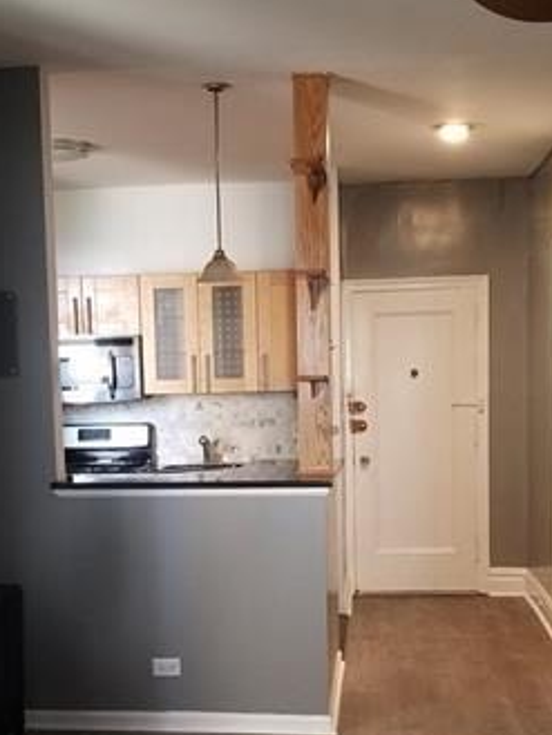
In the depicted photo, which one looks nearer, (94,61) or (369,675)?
(94,61)

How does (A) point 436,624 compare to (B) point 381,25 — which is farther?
(A) point 436,624

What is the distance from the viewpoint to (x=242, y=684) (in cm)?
433

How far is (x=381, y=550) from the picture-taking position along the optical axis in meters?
7.11

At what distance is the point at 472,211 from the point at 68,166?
2466 mm

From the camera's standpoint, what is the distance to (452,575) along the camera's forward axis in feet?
23.2

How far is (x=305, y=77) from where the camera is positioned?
462 centimetres

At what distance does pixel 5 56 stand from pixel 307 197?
4.08 ft

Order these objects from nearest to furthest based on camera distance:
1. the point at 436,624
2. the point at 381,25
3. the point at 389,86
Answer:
the point at 381,25 → the point at 389,86 → the point at 436,624

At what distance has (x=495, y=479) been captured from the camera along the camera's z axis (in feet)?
23.1

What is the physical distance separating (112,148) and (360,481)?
8.53 feet

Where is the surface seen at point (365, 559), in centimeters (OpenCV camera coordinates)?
(57, 123, 711)

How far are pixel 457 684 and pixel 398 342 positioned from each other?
104 inches

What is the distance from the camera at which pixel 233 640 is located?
14.2ft

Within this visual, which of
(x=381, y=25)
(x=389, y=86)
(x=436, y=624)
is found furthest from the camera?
(x=436, y=624)

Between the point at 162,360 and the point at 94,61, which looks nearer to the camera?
the point at 94,61

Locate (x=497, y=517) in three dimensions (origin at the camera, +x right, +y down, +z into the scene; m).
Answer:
(1.39, 0.95, 7.04)

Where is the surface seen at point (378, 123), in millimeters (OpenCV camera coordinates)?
(480, -1127, 5504)

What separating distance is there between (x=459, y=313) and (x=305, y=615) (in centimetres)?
328

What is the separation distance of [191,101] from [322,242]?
3.14ft

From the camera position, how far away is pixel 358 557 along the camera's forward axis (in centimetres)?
711

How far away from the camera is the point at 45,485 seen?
4.45m

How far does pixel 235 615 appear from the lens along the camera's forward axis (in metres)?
4.33
